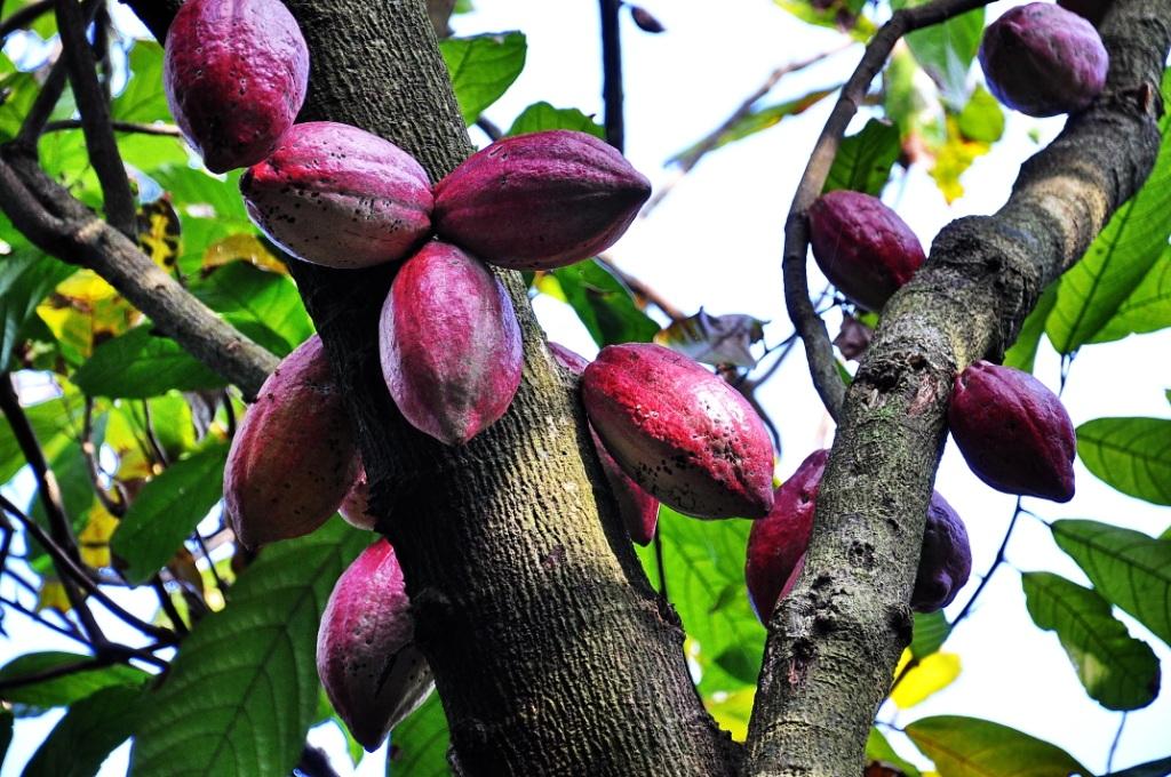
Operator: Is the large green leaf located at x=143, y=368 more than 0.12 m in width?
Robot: No
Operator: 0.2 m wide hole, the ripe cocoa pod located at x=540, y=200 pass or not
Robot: Yes
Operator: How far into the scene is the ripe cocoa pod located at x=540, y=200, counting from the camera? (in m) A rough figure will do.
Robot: 1.4 m, roughly.
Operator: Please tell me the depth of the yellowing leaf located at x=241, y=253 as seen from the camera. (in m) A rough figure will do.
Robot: Estimated at 2.1 m.
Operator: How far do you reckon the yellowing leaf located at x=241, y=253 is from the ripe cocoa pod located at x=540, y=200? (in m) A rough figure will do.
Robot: approx 0.8 m
